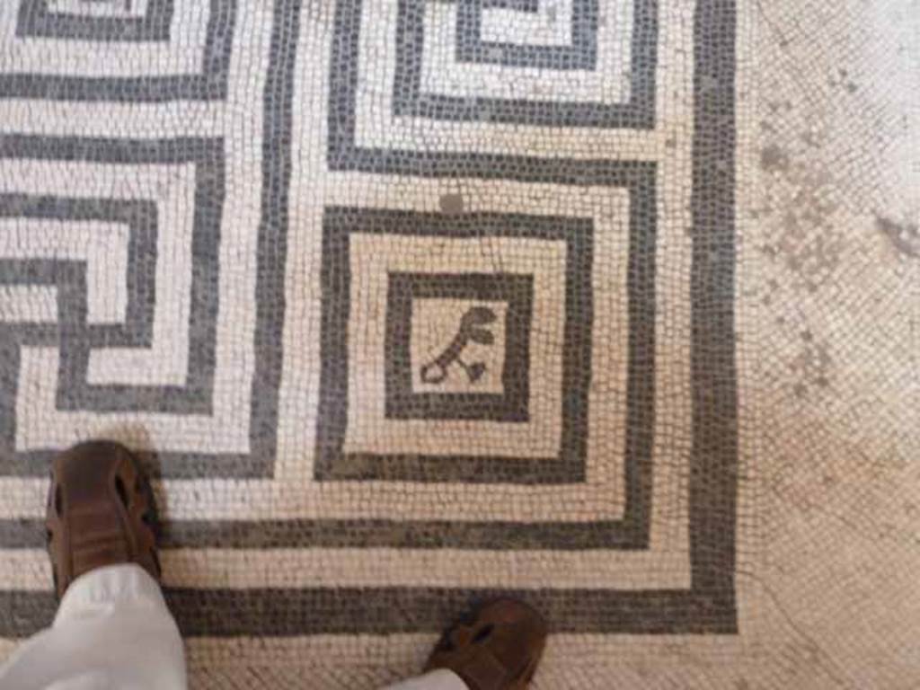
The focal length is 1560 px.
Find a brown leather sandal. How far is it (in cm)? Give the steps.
Location: (99, 512)
Edge pixels: (99, 566), (101, 441)
Size in the image = √((101 - 99)² + (566 - 441)²) = 125 px
Real size ≈ 12.5 cm
Distance = focal length × real size / size in the image = 1560 × 12.5 / 125 = 156.0 cm
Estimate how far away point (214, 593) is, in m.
1.576
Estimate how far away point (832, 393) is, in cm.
162.2
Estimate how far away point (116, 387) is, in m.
1.594
